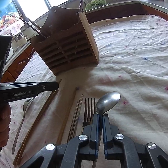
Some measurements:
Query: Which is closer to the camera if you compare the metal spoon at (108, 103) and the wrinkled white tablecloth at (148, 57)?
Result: Pretty sure it's the metal spoon.
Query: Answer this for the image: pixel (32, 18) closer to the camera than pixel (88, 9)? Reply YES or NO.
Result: NO
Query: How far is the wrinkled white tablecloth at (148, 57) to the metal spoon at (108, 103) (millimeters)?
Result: I get 169 millimetres.
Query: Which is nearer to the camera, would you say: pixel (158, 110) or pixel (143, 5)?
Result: That would be pixel (158, 110).
